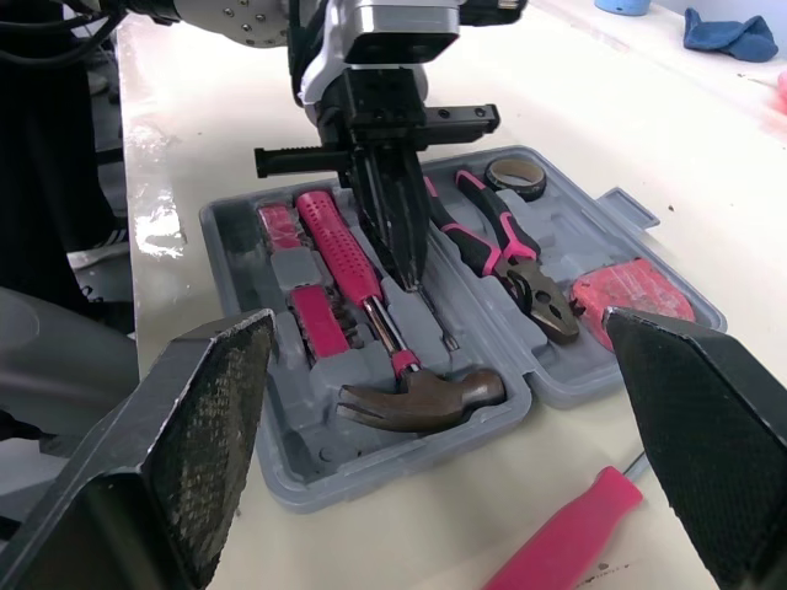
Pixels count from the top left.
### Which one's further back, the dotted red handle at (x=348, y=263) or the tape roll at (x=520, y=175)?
the tape roll

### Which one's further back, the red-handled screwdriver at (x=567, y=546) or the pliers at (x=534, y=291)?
the pliers

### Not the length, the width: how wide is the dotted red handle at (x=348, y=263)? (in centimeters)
2.1 centimeters

